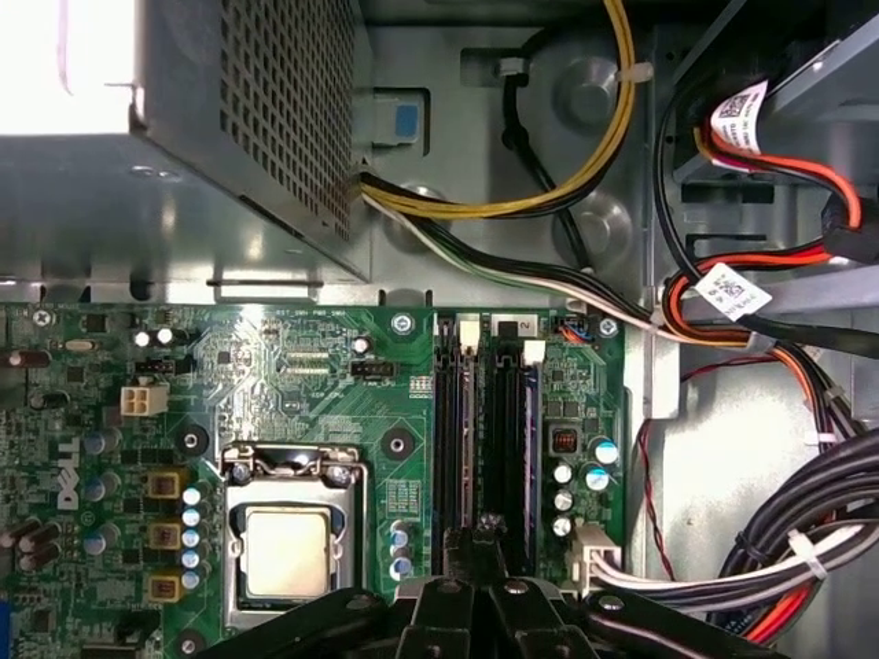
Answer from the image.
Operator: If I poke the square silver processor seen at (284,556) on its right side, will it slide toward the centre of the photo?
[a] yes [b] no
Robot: [b] no
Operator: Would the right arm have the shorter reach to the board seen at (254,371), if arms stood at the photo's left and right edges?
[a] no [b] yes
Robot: [a] no
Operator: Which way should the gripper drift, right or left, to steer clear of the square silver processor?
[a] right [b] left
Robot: [a] right
